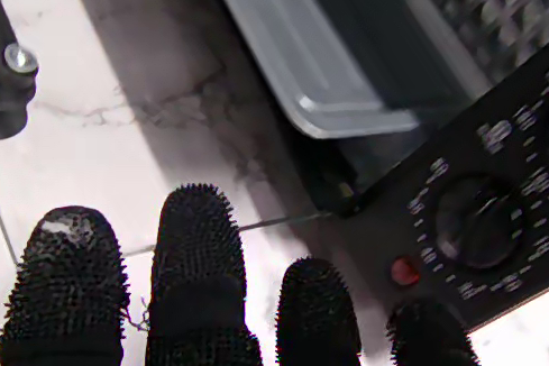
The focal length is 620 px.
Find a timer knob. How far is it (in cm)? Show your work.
Position in the image: (477, 211)
Edges: (468, 267), (491, 177)
Span in pixels = √((491 - 468)² + (267 - 177)²) = 93 px
Physical span ≈ 3.6 cm
Depth = focal length × physical span / span in pixels = 620 × 3.6 / 93 = 24.0 cm
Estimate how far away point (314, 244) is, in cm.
29.1
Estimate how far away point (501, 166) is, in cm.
23.0
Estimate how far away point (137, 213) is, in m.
0.234
